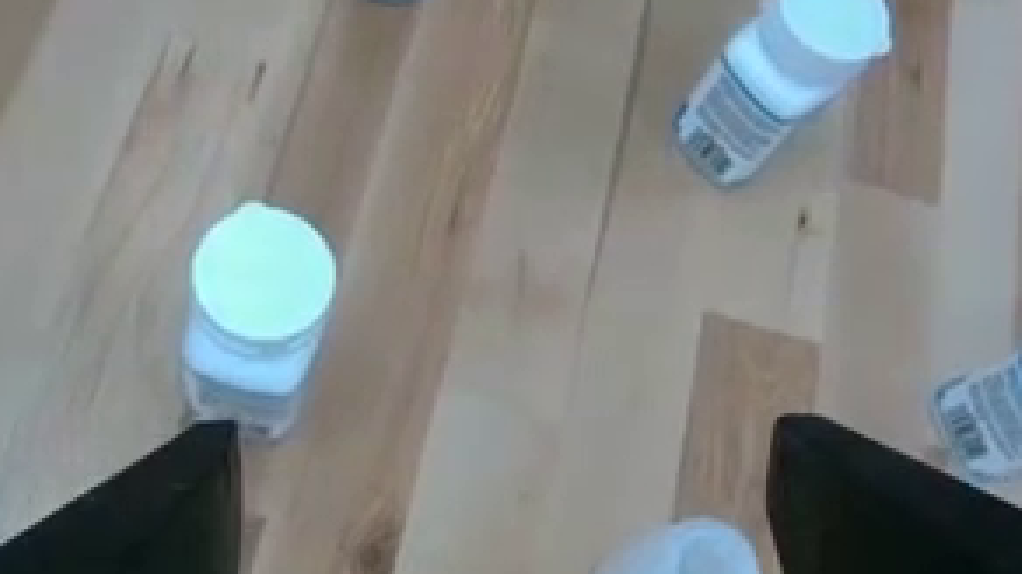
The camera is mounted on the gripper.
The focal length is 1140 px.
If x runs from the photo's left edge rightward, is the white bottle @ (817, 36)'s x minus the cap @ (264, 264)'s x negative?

no

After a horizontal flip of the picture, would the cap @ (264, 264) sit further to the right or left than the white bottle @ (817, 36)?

right

